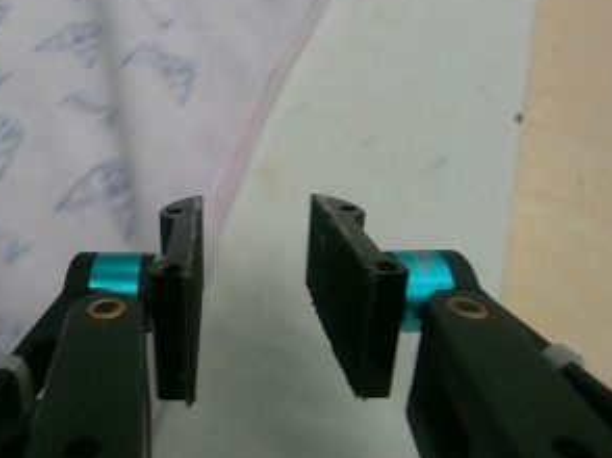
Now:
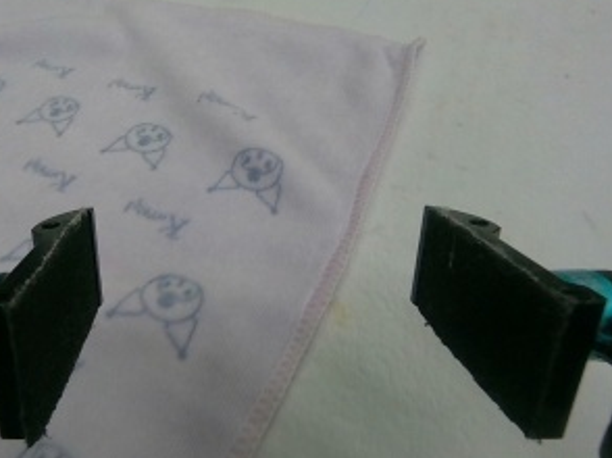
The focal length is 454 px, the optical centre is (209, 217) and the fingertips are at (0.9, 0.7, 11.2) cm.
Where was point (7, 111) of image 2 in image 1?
out of view
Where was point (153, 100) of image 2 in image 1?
[84, 0]
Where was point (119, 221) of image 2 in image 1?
[57, 113]
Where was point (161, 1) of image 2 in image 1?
out of view
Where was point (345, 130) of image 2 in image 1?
[261, 30]
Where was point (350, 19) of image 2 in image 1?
out of view
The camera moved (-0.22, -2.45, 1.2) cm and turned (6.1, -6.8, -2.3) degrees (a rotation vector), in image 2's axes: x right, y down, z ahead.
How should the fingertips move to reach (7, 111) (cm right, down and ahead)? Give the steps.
Match in image 1: out of view, so can't triangulate
Estimated depth ≈ 22.6 cm
Right of the camera = (x − centre x) × depth / focal length = (7 − 209) × 22.6 / 454 = -10.1 cm
Down from the camera = (y − centre y) × depth / focal length = (111 − 217) × 22.6 / 454 = -5.3 cm
Offset = (right, down, depth) − fingertips = (-10.1, -5.3, 22.6) − (0.9, 0.7, 11.2) = (-11.0, -6.0, 11.4) cm
Would the fingertips close on that exact spot? no
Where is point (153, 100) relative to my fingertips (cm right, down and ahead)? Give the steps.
Match in image 1: (84, 0)
Lens distortion: small
Corrected for the turn = (84, 0) rotated by (-6.1, 6.8, 2.3) degrees = (152, 58)
Shift in y = 58 − 100 = -42 px
Pixels from centre = 58 − 217 = -159 px
Depth = (focal length × move down − pixels from centre × move ahead) / shift = (454 × (-2.45) − (-159) × 1.2) / (-42) = (-1112.3 − (-190.8)) / (-42) = -921.5 / (-42) = 21.9 cm
Right of the camera = (x − centre x) × depth / focal length = (153 − 209) × 21.9 / 454 = -2.7 cm
Down from the camera = (y − centre y) × depth / focal length = (100 − 217) × 21.9 / 454 = -5.6 cm
Offset = (right, down, depth) − fingertips = (-2.7, -5.6, 21.9) − (0.9, 0.7, 11.2) = (-3.6, -6.3, 10.7) cm
Would the fingertips close on that exact spot? no
